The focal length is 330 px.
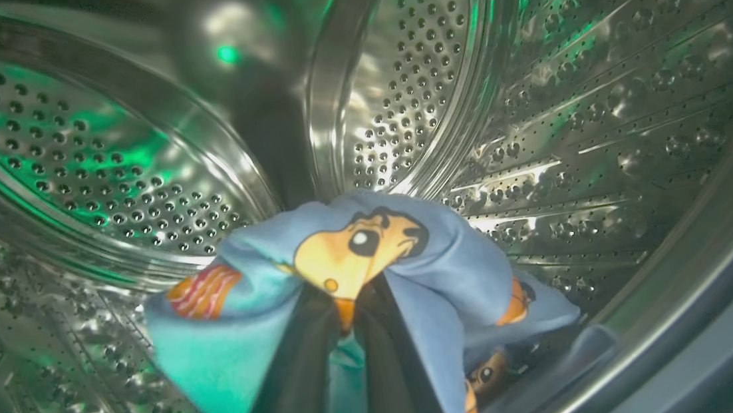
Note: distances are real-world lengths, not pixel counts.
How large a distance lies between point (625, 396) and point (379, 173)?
29.5cm

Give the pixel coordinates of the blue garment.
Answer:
(434, 260)

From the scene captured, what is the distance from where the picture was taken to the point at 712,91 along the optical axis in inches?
7.27

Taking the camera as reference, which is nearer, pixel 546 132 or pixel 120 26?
pixel 120 26

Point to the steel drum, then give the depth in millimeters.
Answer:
[528,127], 312 millimeters

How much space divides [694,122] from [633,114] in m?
0.037

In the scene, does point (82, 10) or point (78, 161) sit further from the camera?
point (78, 161)

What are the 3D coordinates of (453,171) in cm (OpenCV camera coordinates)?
(10.2, -4.1, 38.3)

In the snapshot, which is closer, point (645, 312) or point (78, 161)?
point (645, 312)

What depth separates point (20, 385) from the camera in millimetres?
196

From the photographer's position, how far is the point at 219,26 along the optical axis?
242 mm

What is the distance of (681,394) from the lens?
0.117 meters

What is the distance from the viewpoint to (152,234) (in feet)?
1.130

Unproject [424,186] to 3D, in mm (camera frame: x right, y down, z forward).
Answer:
(70, -25, 398)

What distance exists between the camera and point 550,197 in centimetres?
28.7

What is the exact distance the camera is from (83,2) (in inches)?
7.90

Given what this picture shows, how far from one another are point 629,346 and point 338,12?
29.2 centimetres

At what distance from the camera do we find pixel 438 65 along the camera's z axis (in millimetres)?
341

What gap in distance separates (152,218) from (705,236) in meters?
0.419
